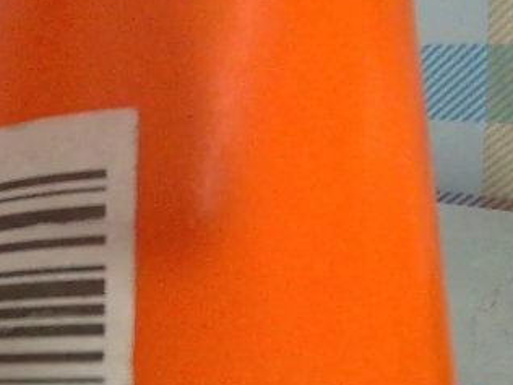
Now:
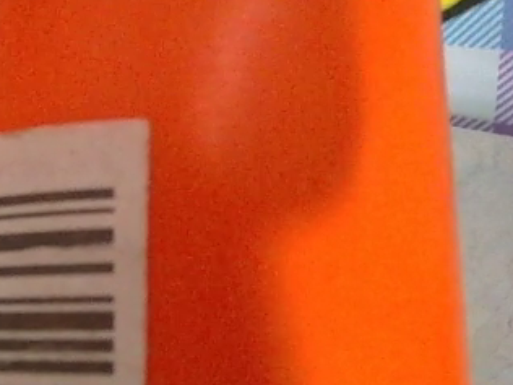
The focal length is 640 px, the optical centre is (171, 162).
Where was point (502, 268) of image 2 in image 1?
hidden
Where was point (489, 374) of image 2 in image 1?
out of view
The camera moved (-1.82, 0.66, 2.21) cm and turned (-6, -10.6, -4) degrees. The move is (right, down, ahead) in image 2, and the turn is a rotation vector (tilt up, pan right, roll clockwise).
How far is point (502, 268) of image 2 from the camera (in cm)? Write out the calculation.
In image 1: hidden, so can't triangulate
Depth ≈ 47.8 cm
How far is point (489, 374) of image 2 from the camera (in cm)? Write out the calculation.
In image 1: out of view, so can't triangulate
Depth ≈ 38.5 cm
